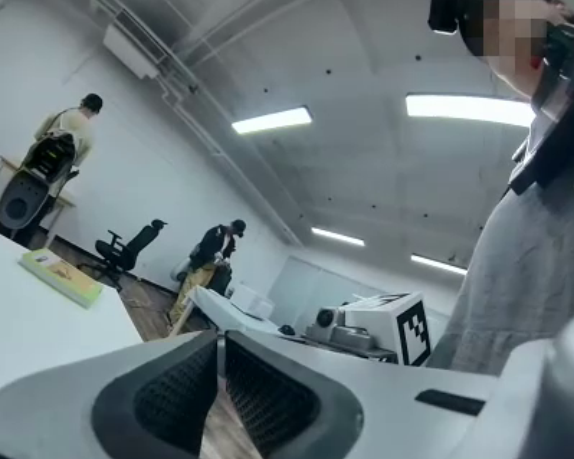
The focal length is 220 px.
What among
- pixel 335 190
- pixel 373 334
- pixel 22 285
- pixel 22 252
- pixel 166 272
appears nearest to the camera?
pixel 373 334

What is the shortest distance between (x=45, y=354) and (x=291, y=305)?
18.446ft

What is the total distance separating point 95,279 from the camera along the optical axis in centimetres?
202.1

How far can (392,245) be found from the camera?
5290 millimetres

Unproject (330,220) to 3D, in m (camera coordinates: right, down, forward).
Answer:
(1.167, -0.230, 6.090)

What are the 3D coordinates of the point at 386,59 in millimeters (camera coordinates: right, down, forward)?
(1173, -1756, 2021)

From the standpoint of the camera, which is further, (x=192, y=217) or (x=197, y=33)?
(x=192, y=217)

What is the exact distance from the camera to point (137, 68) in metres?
2.205

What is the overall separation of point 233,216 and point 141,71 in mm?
3314

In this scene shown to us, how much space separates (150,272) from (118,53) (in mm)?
3715

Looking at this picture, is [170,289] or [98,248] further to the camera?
[170,289]

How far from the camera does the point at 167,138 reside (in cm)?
318.5

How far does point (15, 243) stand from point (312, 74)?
10.595 ft

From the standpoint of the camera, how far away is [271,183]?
16.317 ft

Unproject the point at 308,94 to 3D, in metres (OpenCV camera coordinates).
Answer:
(0.389, -1.879, 2.867)

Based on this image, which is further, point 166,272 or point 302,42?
point 166,272

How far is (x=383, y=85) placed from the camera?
233.7 cm

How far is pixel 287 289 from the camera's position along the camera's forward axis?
5807mm

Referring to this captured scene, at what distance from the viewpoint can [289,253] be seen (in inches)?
261.00

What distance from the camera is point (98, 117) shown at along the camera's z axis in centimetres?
218.0

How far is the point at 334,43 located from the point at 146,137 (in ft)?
9.876

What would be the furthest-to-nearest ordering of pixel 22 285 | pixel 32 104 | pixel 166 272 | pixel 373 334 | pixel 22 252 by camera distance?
pixel 166 272
pixel 32 104
pixel 22 252
pixel 22 285
pixel 373 334

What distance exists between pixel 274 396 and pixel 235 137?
4.302 m
